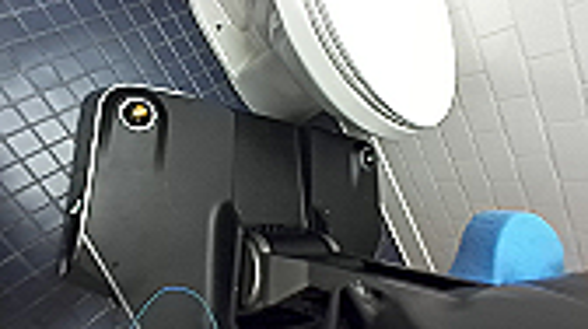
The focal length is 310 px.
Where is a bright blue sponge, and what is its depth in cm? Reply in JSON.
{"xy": [512, 250], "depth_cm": 42.1}
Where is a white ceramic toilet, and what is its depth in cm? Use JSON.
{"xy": [351, 57], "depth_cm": 52.1}
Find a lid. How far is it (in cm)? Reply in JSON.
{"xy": [383, 36], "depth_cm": 55.9}
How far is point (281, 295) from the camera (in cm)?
45.1
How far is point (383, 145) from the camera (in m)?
1.092
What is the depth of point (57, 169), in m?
0.672
